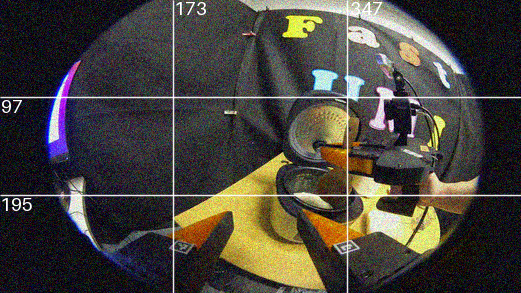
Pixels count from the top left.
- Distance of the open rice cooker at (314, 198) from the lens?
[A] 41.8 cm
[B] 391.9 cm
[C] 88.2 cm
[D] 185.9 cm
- A
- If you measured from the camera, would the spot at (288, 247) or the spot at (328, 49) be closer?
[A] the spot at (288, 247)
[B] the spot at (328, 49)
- A
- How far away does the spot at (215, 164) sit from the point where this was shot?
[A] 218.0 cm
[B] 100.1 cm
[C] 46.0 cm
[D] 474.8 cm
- B
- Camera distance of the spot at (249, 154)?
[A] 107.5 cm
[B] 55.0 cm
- A
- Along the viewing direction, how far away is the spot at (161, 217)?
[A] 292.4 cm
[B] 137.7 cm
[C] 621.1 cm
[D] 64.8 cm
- D
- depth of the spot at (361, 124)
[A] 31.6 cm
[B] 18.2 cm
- A
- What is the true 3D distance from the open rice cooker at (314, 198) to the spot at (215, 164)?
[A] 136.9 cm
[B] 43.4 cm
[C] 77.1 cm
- C
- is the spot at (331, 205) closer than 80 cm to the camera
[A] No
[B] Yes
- B
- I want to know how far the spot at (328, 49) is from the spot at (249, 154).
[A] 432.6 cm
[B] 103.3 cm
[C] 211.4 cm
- B
